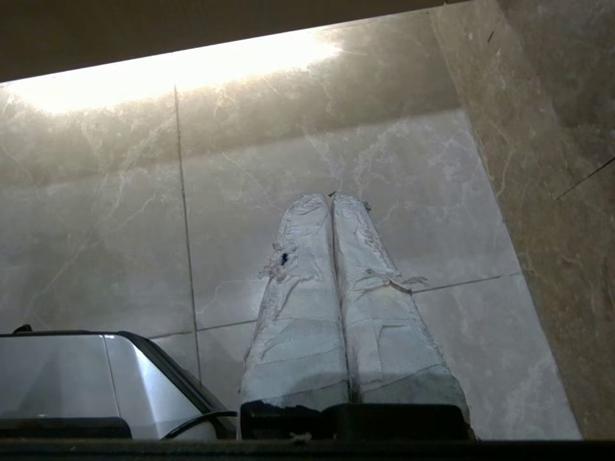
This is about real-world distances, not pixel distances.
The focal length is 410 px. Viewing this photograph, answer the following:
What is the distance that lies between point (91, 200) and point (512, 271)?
2.505ft

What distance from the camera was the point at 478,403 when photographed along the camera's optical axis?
63.7cm

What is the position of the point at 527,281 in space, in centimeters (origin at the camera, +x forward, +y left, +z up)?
(69.2, -36.5, -8.5)

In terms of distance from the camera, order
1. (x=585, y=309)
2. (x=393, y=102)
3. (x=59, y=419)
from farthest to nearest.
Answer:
(x=393, y=102) > (x=585, y=309) > (x=59, y=419)

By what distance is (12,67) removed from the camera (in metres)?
0.583

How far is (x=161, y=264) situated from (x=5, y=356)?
30.1cm

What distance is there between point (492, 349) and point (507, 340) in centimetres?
2.9

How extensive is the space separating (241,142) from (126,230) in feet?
0.880

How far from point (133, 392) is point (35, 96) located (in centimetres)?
72.5

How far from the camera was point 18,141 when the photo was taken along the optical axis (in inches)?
31.91

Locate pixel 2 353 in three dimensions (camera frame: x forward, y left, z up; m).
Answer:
(0.432, 0.332, -0.134)

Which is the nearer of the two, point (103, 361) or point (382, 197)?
point (103, 361)

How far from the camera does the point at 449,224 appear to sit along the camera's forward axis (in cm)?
72.7

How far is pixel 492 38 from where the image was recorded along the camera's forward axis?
665 millimetres

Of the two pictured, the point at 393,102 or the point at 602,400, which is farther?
the point at 393,102

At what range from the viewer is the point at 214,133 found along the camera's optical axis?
0.795m

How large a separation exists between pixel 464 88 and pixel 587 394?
0.556 meters

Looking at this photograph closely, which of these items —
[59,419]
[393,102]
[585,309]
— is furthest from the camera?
[393,102]

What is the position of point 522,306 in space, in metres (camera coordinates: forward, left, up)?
(0.683, -0.353, -0.125)

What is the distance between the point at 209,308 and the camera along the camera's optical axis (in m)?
0.686

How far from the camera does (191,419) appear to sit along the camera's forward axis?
44.3 cm

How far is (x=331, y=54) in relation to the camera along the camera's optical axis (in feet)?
2.785

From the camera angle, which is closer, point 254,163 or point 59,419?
point 59,419
